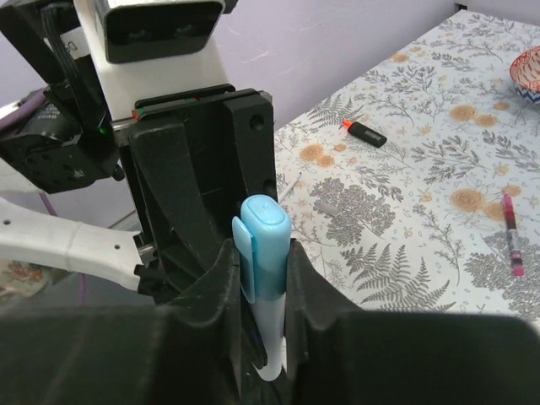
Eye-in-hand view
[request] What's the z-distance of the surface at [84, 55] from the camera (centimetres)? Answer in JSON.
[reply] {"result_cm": 17.6}
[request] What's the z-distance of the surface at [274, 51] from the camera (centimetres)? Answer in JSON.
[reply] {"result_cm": 64.6}
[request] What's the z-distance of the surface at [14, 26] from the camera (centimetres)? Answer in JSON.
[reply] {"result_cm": 17.6}
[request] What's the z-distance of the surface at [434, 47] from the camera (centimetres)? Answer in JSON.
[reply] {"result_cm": 68.2}
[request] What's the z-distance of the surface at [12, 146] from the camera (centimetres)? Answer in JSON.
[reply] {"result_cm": 22.9}
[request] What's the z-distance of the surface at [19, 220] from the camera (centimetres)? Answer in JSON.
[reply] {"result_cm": 37.7}
